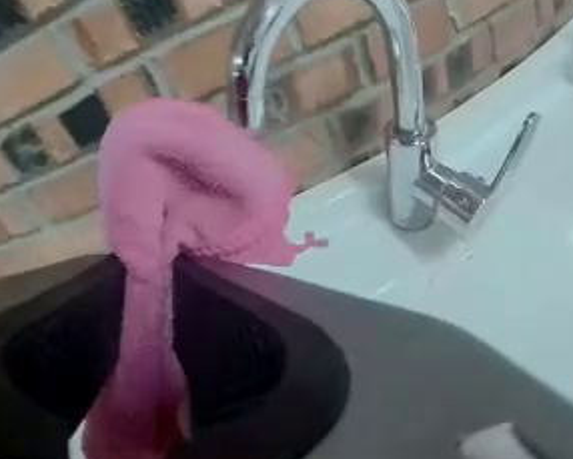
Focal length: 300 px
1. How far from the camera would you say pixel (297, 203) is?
roughly 13.2 inches
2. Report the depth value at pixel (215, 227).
roughly 4.2 inches
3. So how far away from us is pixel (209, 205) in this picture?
roughly 4.1 inches
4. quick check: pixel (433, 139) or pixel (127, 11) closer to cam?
pixel (127, 11)
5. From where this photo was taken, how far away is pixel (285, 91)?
roughly 10.1 inches
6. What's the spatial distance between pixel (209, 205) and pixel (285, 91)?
roughly 7.4 inches
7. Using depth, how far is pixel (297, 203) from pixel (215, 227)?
roughly 9.2 inches
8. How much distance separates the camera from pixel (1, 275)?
roughly 11.1 inches
